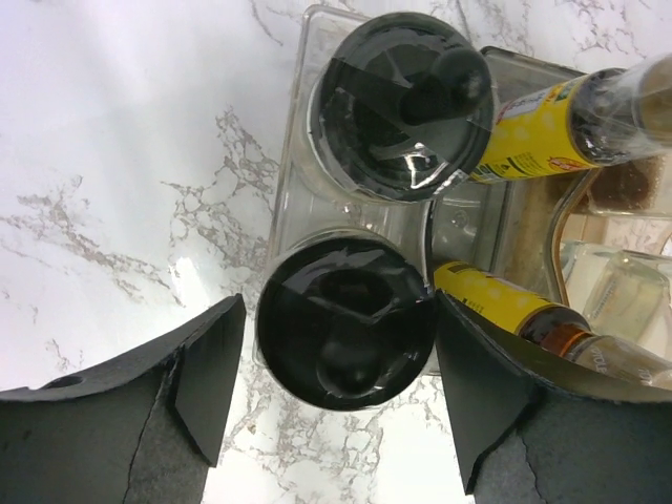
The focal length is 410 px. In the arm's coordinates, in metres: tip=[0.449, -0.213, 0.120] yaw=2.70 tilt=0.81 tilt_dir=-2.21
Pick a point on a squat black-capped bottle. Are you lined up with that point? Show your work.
Squat black-capped bottle: pixel (345, 321)
Spot straight below the gripper: (337, 304)
Gap right in the picture ≈ 0.000 m
Gap up in the picture ≈ -0.002 m
Picture right, in the arm's axes = (cos(yaw), sin(yaw)) = (cos(2.70), sin(2.70)) = (-0.904, 0.427)
Picture up, in the arm's axes = (-sin(yaw), cos(yaw)) = (-0.427, -0.904)
Move = gap right × picture right + gap up × picture up = 0.000 × (-0.904, 0.427) + (-0.002) × (-0.427, -0.904) = (0.001, 0.002) m
Target = tip + move = (0.449, -0.213) + (0.001, 0.002) = (0.450, -0.211) m
Distance to move = √(0.001² + 0.002²) = 0.002 m
Lined up (within 0.02 m)? 0.002 < 0.02, so yes
